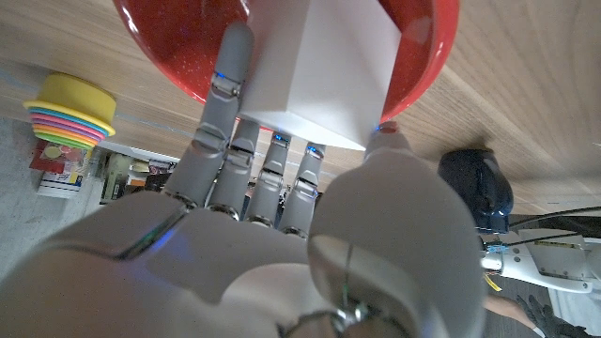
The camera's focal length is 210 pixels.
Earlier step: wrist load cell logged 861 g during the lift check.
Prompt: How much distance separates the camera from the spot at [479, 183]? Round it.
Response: roughly 27 centimetres

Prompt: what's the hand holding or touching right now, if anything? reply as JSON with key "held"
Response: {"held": "white block"}

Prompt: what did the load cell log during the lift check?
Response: 861 g

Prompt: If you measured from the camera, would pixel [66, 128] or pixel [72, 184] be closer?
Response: pixel [66, 128]

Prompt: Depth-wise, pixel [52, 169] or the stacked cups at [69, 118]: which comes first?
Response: the stacked cups at [69, 118]

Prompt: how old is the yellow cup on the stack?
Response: Can't tell the cup's age from a photo.

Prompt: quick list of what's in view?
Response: robot hand, white block, red bowl, stacked colourful cups, black object, wooden table, cables

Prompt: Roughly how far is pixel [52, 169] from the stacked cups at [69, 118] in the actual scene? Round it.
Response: roughly 74 centimetres

